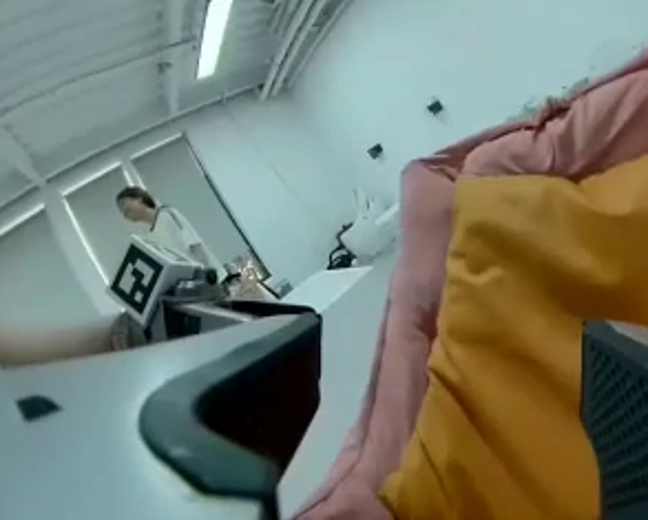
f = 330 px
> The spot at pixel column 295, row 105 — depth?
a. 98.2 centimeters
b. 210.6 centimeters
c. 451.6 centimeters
c.
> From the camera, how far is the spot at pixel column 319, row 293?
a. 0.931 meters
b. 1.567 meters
b.
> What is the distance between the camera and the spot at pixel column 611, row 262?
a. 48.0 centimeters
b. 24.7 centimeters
b.
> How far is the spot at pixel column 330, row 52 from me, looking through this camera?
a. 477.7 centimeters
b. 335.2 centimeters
b.
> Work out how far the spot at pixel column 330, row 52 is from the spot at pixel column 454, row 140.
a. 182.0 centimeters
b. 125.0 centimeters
a.
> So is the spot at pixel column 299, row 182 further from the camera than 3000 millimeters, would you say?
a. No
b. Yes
b.
